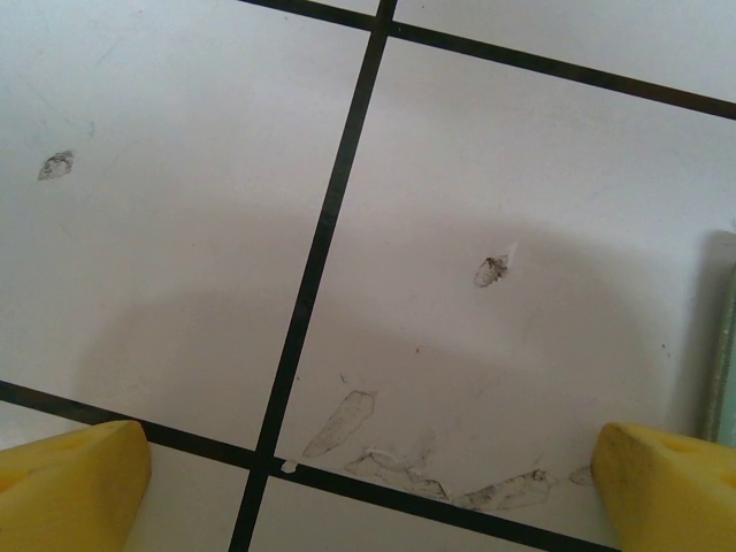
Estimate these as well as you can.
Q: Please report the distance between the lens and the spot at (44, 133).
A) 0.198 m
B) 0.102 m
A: B
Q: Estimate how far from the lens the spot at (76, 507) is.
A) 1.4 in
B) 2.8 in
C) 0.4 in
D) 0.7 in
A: B
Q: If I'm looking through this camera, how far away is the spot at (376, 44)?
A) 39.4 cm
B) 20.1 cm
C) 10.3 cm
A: C
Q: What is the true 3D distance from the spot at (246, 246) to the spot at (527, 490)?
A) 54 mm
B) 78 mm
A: B
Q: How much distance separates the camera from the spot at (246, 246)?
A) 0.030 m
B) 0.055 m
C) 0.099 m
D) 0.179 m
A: C
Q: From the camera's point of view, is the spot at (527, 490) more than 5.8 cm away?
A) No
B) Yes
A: B
